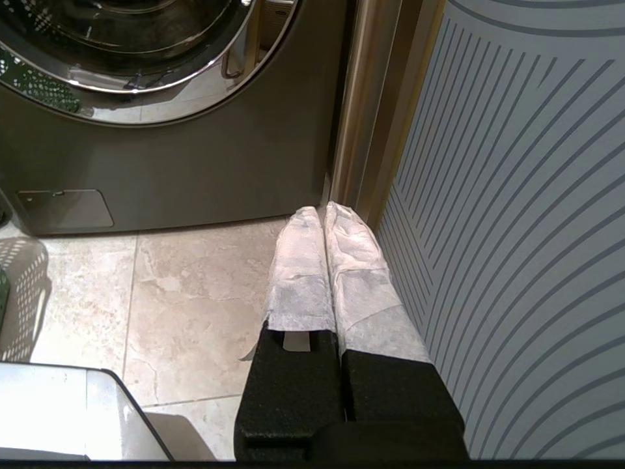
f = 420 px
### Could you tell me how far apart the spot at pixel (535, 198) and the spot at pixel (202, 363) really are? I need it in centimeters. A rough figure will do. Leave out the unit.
66

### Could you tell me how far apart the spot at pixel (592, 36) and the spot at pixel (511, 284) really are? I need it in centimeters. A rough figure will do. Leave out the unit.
13

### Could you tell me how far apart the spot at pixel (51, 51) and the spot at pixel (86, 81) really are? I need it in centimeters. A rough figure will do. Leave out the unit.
6

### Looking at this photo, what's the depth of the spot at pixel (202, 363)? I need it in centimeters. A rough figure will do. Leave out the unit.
75

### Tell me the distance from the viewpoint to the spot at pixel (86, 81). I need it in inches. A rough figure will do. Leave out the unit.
25

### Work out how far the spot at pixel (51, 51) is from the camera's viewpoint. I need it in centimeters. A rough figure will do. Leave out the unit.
59

